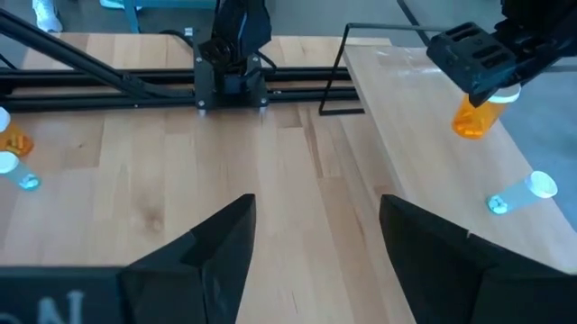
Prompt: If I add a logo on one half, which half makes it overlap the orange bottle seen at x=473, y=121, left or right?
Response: right

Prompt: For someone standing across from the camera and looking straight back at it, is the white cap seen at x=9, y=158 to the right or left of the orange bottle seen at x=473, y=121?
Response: right

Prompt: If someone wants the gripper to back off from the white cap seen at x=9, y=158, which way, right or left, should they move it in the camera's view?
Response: right

